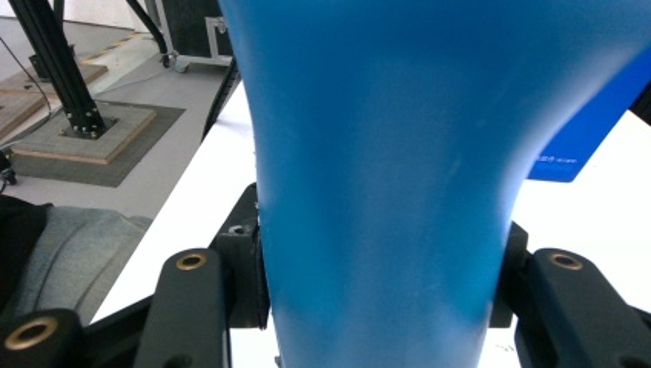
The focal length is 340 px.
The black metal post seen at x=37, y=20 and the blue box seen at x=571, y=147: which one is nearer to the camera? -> blue box
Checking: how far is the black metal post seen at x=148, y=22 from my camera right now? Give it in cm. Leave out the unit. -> 198.6
